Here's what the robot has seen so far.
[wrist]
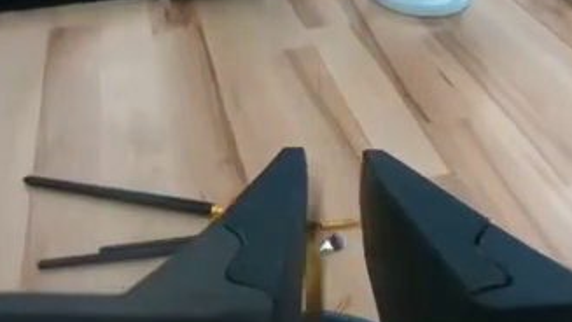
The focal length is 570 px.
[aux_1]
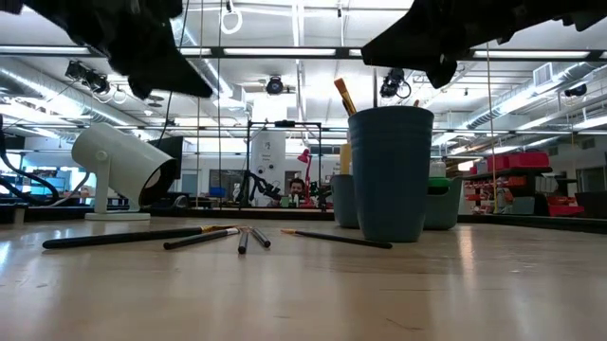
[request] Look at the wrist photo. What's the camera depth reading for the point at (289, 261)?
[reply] 7.2 centimetres.
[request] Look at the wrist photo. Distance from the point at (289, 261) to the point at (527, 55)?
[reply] 48.7 centimetres.
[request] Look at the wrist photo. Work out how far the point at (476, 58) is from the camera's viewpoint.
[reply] 49.1 centimetres.
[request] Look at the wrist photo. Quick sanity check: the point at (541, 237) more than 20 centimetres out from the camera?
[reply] Yep.
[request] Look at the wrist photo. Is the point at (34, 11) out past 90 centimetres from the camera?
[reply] Nope.
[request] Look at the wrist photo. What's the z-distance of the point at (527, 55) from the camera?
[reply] 49.7 centimetres.
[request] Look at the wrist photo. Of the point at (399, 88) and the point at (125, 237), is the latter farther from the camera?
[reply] Nope.
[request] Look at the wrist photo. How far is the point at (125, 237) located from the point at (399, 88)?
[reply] 24.2 centimetres.
